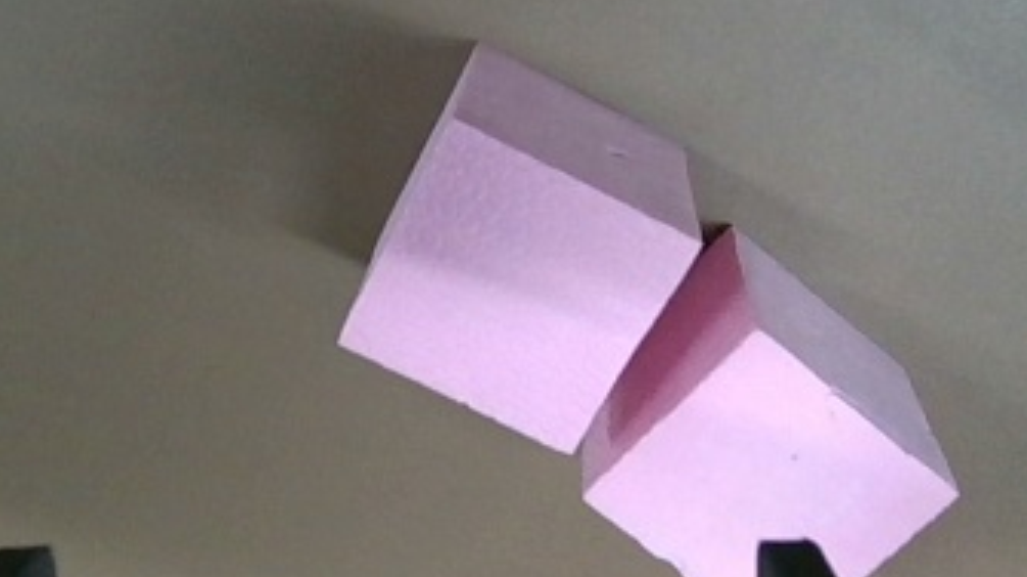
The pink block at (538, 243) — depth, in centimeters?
Approx. 25.0 cm.
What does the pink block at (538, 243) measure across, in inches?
Approx. 2.3 in.
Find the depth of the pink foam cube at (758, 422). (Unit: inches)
Approx. 10.2 in.
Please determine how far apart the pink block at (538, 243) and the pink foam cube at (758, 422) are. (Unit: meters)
Approx. 0.064 m.
